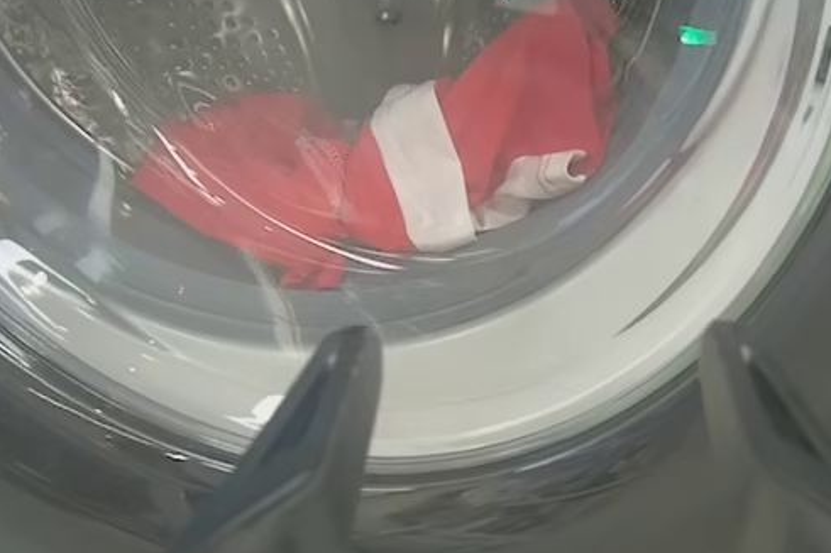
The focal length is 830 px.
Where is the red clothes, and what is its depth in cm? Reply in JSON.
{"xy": [401, 166], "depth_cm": 40.5}
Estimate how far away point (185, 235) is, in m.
0.368
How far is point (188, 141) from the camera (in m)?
0.387
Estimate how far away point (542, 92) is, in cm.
38.7
